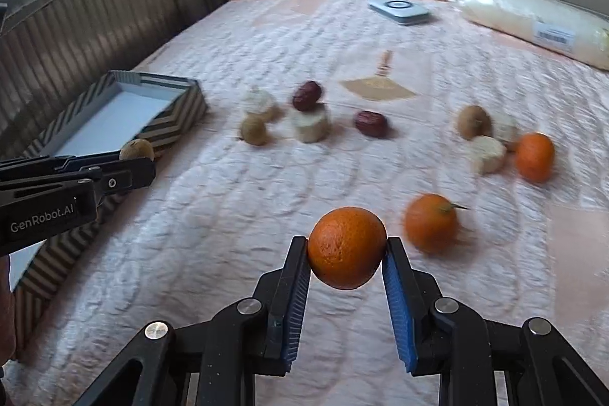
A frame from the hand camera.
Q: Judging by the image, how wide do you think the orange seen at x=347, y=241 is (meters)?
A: 0.026 meters
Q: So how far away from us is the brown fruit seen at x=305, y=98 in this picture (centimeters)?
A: 23.4 centimeters
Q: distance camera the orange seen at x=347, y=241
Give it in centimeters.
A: 10.2 centimeters
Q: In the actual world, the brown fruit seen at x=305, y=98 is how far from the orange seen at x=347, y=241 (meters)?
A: 0.156 meters
